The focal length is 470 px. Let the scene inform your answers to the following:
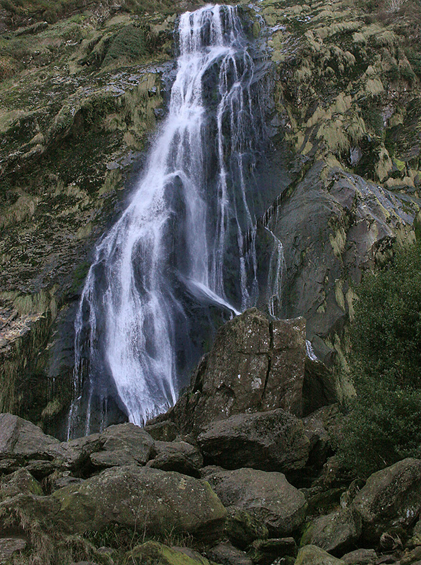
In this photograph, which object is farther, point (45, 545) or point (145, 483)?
point (145, 483)

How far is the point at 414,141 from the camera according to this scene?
25.2m

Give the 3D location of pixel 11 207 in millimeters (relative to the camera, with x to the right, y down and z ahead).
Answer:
(-9959, -3741, 23797)

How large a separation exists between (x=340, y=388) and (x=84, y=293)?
34.3 ft

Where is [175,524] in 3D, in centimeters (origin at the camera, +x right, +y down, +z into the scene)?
(-48, 335, 656)

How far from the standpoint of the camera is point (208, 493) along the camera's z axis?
23.3 ft

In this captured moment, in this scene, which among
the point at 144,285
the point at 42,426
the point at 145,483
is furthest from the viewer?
the point at 144,285

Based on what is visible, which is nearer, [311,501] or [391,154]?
[311,501]

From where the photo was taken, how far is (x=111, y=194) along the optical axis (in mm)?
23562

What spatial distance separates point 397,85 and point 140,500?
1102 inches

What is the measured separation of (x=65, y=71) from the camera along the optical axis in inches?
1270

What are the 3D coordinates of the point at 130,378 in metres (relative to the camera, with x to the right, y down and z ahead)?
(-2.88, 3.48, 17.17)

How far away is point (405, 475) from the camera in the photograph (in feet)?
23.4

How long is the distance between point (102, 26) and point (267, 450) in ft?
123

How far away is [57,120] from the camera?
25.8 m

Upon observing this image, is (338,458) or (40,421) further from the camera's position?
(40,421)

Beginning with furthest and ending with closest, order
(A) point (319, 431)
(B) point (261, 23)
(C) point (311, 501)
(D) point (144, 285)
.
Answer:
(B) point (261, 23) → (D) point (144, 285) → (A) point (319, 431) → (C) point (311, 501)

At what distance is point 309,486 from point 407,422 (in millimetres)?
2696

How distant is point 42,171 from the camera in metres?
25.0

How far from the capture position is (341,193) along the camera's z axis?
20875mm

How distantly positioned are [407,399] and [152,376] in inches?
403

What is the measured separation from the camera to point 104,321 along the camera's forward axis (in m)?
18.5

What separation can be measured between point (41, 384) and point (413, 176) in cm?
1998
